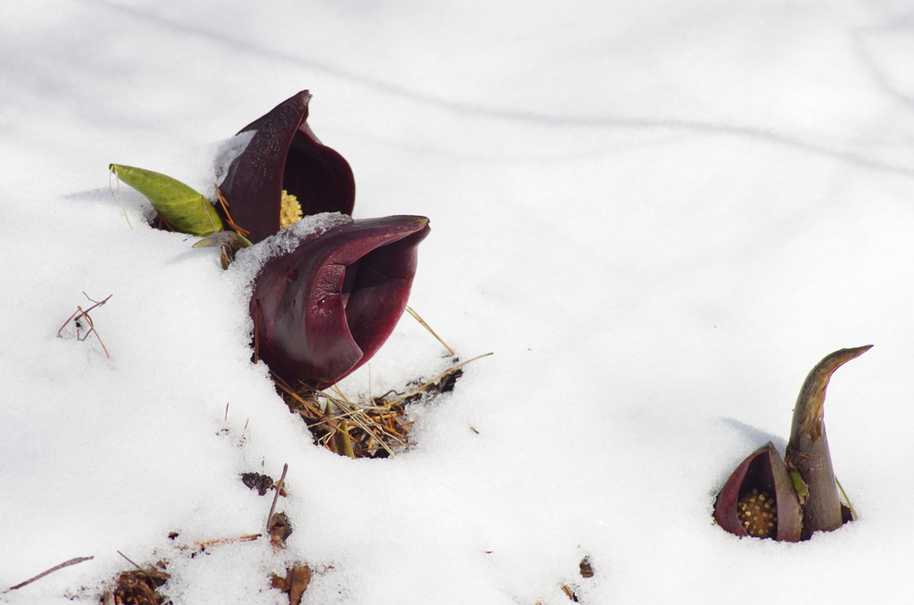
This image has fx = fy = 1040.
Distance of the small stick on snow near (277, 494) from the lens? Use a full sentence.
The small stick on snow near (277, 494) lies at roughly 54.9 cm from the camera.
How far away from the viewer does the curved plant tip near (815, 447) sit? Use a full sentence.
The curved plant tip near (815, 447) appears at a camera distance of 60.4 cm.
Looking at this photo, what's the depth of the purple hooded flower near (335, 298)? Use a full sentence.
The distance between the lens and the purple hooded flower near (335, 298) is 57.9 cm.
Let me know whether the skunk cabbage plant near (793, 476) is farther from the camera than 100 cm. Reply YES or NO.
NO
